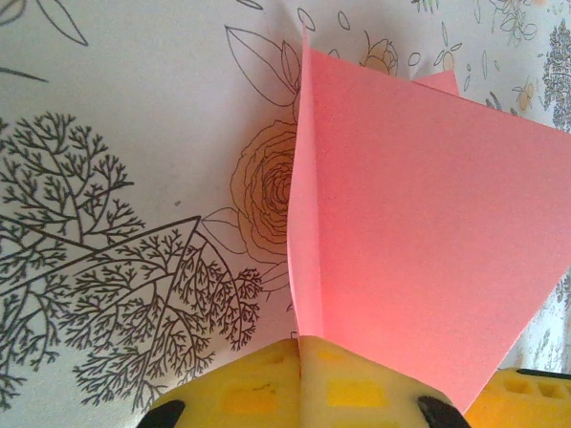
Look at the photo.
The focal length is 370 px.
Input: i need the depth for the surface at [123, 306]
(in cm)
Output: 8.3 centimetres
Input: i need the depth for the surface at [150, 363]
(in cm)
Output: 8.8 centimetres
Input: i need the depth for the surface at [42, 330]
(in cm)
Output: 7.3 centimetres
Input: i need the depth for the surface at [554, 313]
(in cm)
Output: 31.9 centimetres
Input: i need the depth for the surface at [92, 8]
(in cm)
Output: 7.2 centimetres
